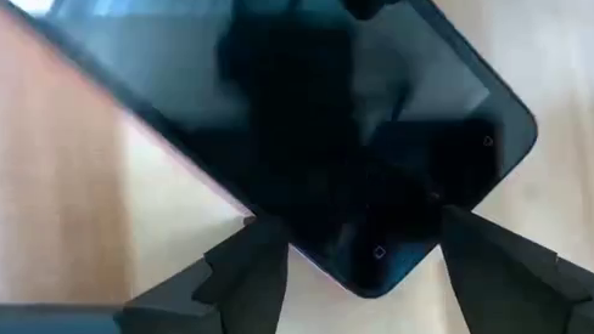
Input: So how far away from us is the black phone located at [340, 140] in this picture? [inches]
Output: 4.1in
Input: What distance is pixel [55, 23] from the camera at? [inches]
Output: 3.8in
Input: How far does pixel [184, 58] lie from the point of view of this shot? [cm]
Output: 9.9cm
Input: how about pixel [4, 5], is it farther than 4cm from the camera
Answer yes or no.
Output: yes
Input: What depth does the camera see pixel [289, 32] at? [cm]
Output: 10.1cm
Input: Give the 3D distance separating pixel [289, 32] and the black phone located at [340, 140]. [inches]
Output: 1.2in
